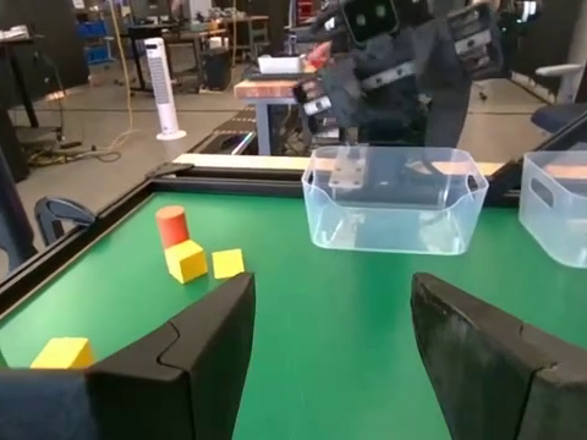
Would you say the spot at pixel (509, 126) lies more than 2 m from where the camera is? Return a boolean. True
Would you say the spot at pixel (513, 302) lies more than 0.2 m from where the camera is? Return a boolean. True
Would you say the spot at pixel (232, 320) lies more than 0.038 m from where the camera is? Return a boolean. True
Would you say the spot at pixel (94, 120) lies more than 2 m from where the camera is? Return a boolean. True
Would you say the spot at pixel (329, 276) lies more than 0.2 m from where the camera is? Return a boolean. True
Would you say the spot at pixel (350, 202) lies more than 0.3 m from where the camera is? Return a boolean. True
